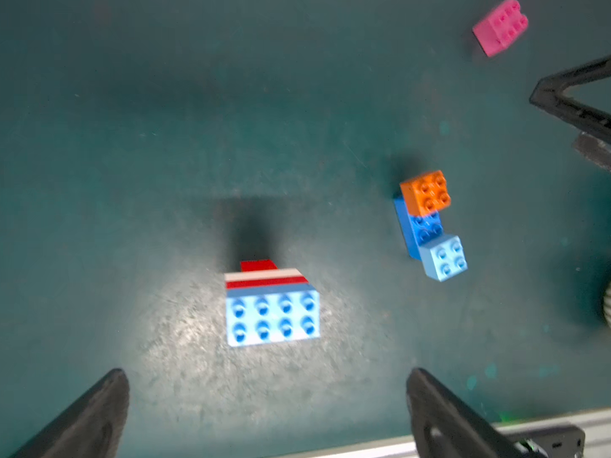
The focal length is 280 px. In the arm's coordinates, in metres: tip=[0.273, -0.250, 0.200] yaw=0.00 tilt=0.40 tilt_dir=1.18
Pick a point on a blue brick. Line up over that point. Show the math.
Blue brick: pixel (274, 313)
Spot straight below the gripper: (243, 299)
Gap right in the picture: about 0.020 m
Gap up in the picture: about -0.010 m
Picture right, in the arm's axes = (cos(yaw), sin(yaw)) = (cos(0.00), sin(0.00)) = (1.000, 0.000)
Picture up, in the arm's axes = (-sin(yaw), cos(yaw)) = (0.000, 1.000)
Move = gap right * picture right + gap up * picture up = 0.020 * (1.000, 0.000) + (-0.010) * (0.000, 1.000) = (0.020, -0.010) m
Goal = tip + move = (0.273, -0.250) + (0.020, -0.010) = (0.293, -0.260) m
Length of the move = sqrt(0.020^2 + (-0.010)^2) = 0.022 m
Lined up before the move (within 0.02 m)? 0.022 >= 0.02, so no
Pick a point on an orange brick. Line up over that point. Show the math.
Orange brick: pixel (425, 193)
Spot straight below the gripper: (243, 299)
Gap right in the picture: about 0.170 m
Gap up in the picture: about 0.067 m
Picture right, in the arm's axes = (cos(yaw), sin(yaw)) = (cos(0.00), sin(0.00)) = (1.000, 0.000)
Picture up, in the arm's axes = (-sin(yaw), cos(yaw)) = (0.000, 1.000)
Move = gap right * picture right + gap up * picture up = 0.170 * (1.000, 0.000) + 0.067 * (0.000, 1.000) = (0.170, 0.067) m
Goal = tip + move = (0.273, -0.250) + (0.170, 0.067) = (0.443, -0.183) m
Length of the move = sqrt(0.170^2 + 0.067^2) = 0.183 m
Lined up before the move (within 0.02 m)? 0.183 >= 0.02, so no
